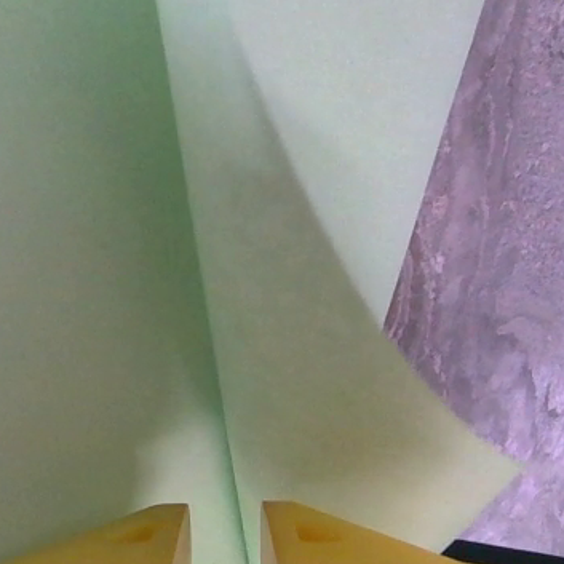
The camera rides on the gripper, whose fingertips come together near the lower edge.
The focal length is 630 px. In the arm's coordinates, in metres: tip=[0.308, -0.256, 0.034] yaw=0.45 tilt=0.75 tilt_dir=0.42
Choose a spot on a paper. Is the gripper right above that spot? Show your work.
Paper: at (63, 237)
Where the gripper would land: (163, 486)
Offset right in the picture ≈ -0.011 m
Offset up in the picture ≈ 0.045 m
Picture right, in the arm's axes = (cos(yaw), sin(yaw)) = (cos(0.45), sin(0.45)) = (0.900, 0.435)
Picture up, in the arm's axes = (-sin(yaw), cos(yaw)) = (-0.435, 0.900)
Move = offset right · picture right + offset up · picture up = -0.011 · (0.900, 0.435) + 0.045 · (-0.435, 0.900) = (-0.029, 0.036) m
Target = tip + move = (0.308, -0.256) + (-0.029, 0.036) = (0.279, -0.220) m
Distance to move = √((-0.029)² + 0.036²) = 0.046 m
Lined up (within 0.02 m)? 0.046 ≥ 0.02, so no
